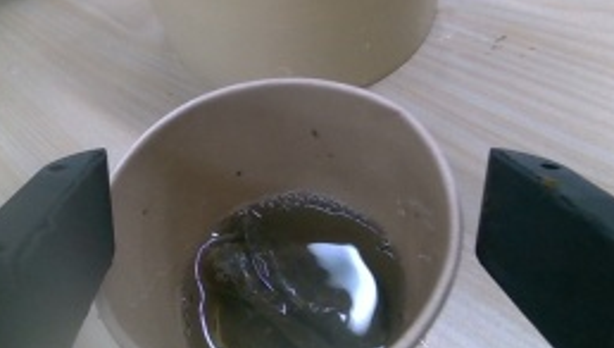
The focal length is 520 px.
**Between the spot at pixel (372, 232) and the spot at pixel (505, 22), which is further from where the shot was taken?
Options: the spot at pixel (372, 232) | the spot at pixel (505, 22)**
the spot at pixel (505, 22)

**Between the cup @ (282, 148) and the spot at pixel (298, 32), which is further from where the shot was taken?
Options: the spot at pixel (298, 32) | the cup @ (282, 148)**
the spot at pixel (298, 32)

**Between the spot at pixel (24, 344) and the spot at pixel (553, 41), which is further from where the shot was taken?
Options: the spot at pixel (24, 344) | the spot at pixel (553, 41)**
the spot at pixel (553, 41)

